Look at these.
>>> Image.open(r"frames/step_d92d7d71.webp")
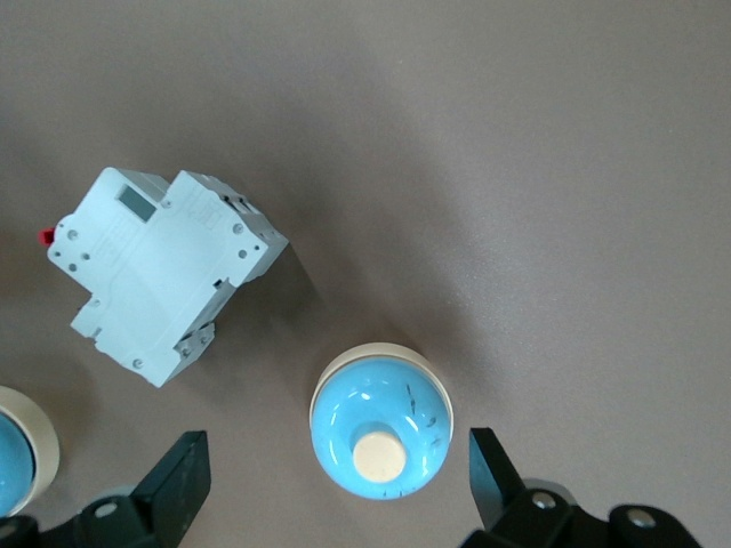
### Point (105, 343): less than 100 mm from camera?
no

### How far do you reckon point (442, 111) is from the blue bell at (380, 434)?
around 133 mm

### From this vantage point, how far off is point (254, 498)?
around 214 mm

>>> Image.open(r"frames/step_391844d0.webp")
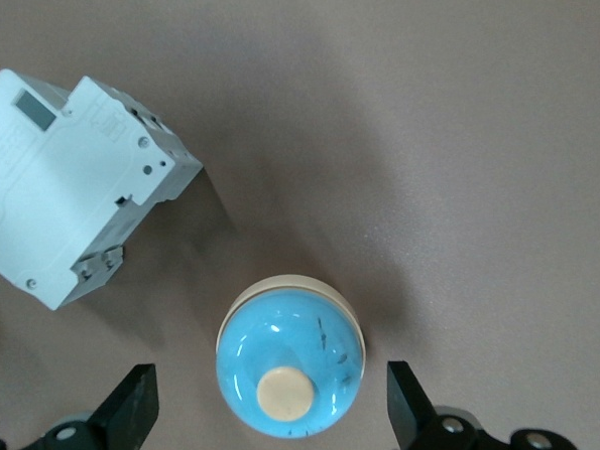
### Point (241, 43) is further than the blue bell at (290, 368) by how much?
around 26 mm

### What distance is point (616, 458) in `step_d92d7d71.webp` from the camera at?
around 202 mm

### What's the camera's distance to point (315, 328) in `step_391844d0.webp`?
around 142 mm

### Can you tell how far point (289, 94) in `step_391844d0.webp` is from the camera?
around 162 mm

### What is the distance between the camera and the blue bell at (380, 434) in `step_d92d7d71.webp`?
around 163 mm

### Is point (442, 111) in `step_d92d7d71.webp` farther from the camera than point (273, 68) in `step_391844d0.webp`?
yes

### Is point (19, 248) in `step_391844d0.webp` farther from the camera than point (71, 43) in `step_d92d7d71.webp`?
no

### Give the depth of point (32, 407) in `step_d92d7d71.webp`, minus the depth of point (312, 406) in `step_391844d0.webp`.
73 mm

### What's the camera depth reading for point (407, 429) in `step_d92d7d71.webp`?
around 166 mm

